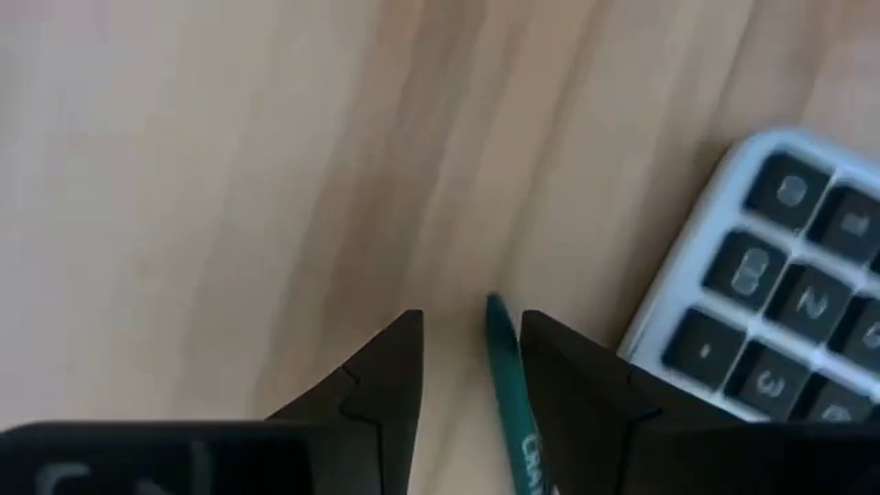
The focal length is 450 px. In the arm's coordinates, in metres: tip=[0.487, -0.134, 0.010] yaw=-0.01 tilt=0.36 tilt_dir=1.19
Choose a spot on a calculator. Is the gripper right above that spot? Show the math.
Calculator: at (784, 303)
Spot straight below the gripper: (476, 322)
Error right in the image ≈ 0.073 m
Error up in the image ≈ 0.006 m
Image right, in the arm's axes = (cos(yaw), sin(yaw)) = (cos(-0.01), sin(-0.01)) = (1.000, -0.010)
Image up, in the arm's axes = (-sin(yaw), cos(yaw)) = (0.010, 1.000)
Move = error right × image right + error up × image up = 0.073 × (1.000, -0.010) + 0.006 × (0.010, 1.000) = (0.073, 0.005) m
Goal = tip + move = (0.487, -0.134) + (0.073, 0.005) = (0.560, -0.129) m
Distance to move = √(0.073² + 0.005²) = 0.073 m
Lined up (within 0.02 m)? 0.073 ≥ 0.02, so no
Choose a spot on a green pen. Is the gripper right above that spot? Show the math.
Green pen: at (512, 407)
Spot straight below the gripper: (476, 322)
Error right in the image ≈ 0.009 m
Error up in the image ≈ -0.022 m
Image right, in the arm's axes = (cos(yaw), sin(yaw)) = (cos(-0.01), sin(-0.01)) = (1.000, -0.010)
Image up, in the arm's axes = (-sin(yaw), cos(yaw)) = (0.010, 1.000)
Move = error right × image right + error up × image up = 0.009 × (1.000, -0.010) + (-0.022) × (0.010, 1.000) = (0.009, -0.022) m
Goal = tip + move = (0.487, -0.134) + (0.009, -0.022) = (0.496, -0.156) m
Distance to move = √(0.009² + (-0.022)²) = 0.024 m
Lined up (within 0.02 m)? 0.024 ≥ 0.02, so no
